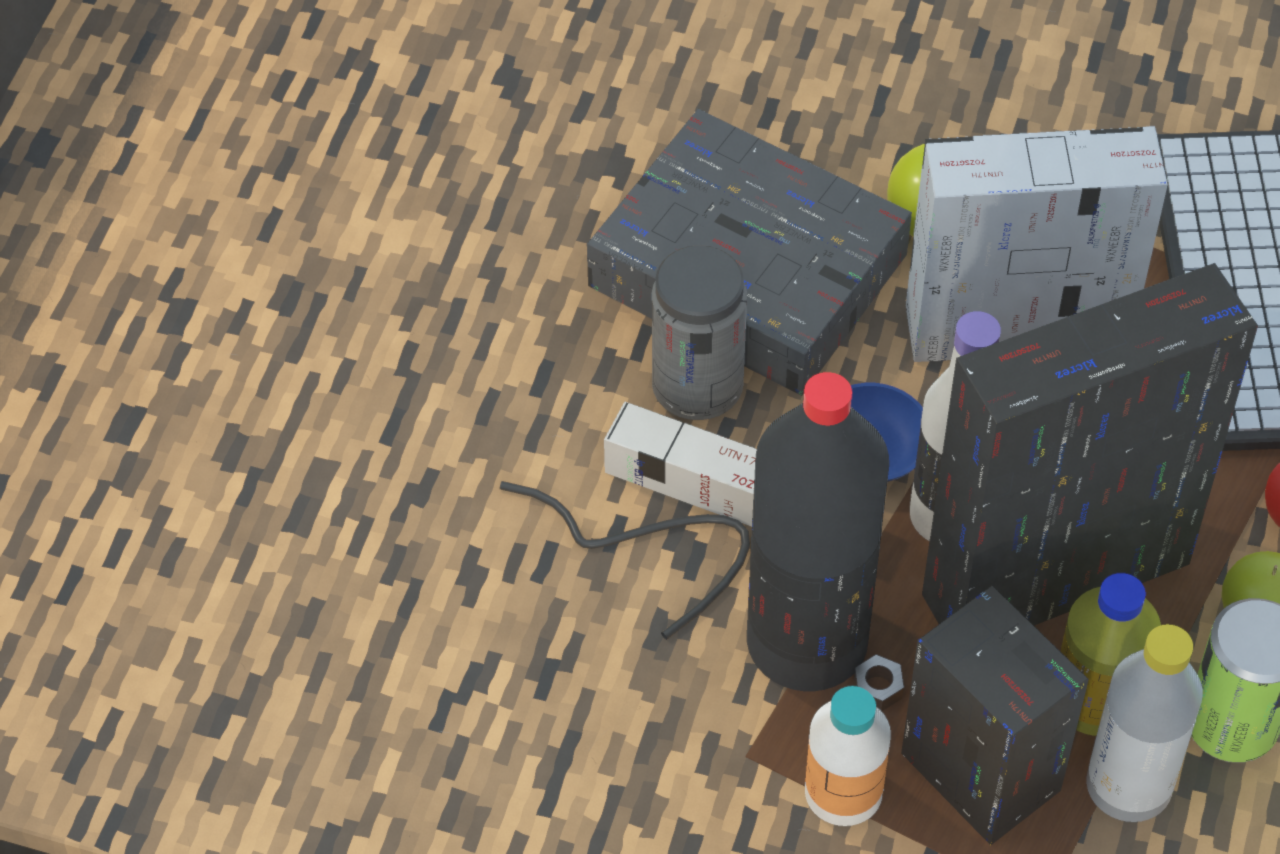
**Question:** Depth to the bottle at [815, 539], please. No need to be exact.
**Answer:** Around 1.9 m.

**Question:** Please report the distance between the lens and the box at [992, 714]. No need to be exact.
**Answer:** Approximately 1.9 m.

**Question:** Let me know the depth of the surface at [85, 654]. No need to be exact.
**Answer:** Roughly 2.1 m.

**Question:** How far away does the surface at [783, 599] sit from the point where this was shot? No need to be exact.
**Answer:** Looks like 2.0 m.

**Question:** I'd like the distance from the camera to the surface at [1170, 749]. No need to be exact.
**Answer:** Maybe 1.9 m.

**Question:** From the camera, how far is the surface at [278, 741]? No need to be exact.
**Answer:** Somewhere near 2.1 m.

